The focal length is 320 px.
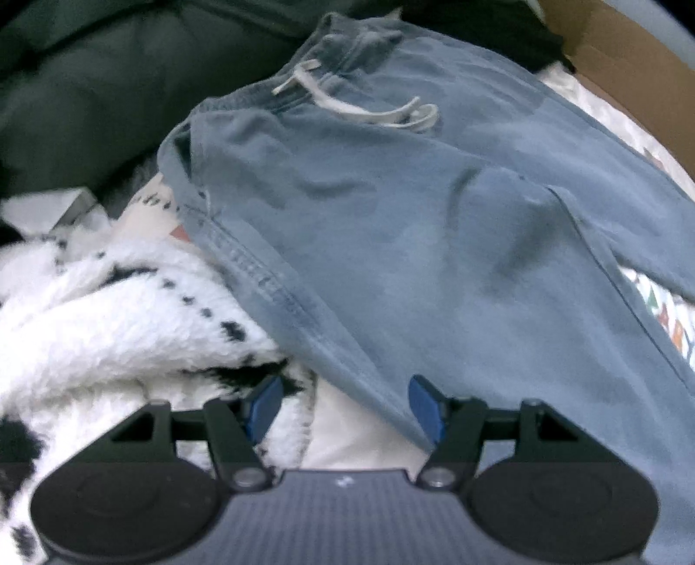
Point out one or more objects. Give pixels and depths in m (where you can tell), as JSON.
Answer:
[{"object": "white drawstring", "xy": [354, 112], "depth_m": 0.252}, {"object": "dark green padded quilt", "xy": [95, 86]}]

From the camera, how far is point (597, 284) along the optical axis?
0.21 meters

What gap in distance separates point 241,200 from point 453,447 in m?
0.22

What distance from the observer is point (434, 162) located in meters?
0.23

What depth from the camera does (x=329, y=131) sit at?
0.25 m

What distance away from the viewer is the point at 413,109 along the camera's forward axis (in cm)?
26.6

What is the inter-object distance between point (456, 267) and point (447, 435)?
0.541 ft

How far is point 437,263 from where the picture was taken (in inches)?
8.66

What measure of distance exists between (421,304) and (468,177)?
0.353 feet

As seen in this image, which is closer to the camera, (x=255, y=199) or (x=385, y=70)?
(x=255, y=199)

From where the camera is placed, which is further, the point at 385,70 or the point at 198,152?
the point at 385,70

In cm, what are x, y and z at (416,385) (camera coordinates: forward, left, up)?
(12.4, -2.8, -3.5)

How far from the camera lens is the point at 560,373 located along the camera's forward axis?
197 mm

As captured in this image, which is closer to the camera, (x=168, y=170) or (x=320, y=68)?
(x=168, y=170)

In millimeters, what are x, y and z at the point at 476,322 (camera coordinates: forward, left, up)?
(211, -89, -17)

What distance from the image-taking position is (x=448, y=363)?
7.98 inches

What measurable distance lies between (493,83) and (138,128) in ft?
1.36

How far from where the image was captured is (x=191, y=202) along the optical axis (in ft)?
0.70
